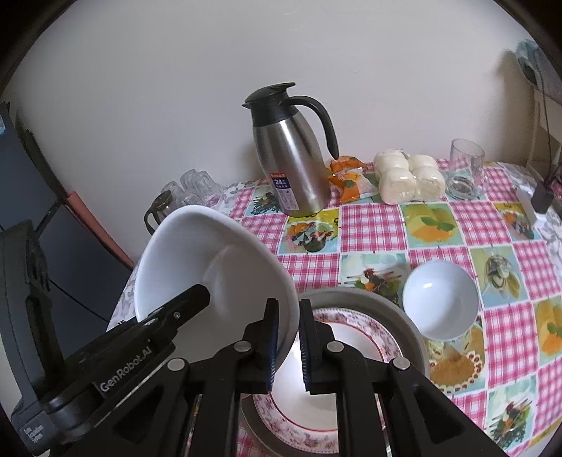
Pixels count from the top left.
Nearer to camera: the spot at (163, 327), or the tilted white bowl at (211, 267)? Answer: That would be the spot at (163, 327).
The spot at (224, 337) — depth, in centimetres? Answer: The camera is 15.6 centimetres from the spot at (224, 337).
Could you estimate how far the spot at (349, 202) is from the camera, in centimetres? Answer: Close to 44.7 centimetres.
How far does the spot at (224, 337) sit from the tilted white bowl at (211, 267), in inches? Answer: Roughly 2.2 inches.
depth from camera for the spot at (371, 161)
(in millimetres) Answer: Estimated at 526 millimetres.
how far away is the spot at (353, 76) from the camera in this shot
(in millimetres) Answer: Roughly 369 millimetres.
